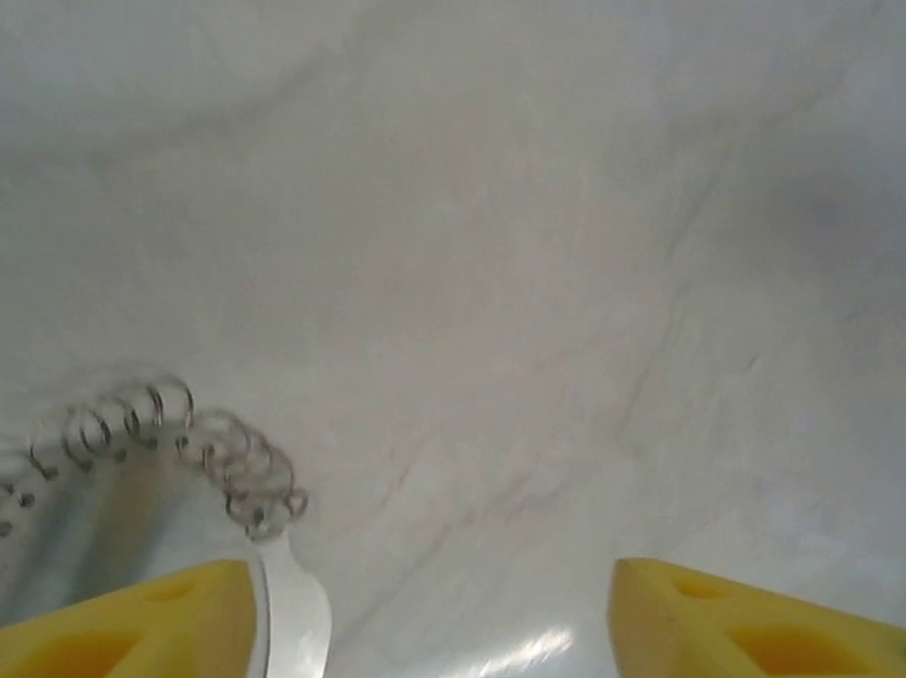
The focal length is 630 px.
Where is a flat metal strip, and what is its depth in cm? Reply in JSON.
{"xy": [293, 648], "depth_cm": 21.1}
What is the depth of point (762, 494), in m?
0.305
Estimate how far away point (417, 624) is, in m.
0.230
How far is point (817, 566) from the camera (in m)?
0.312
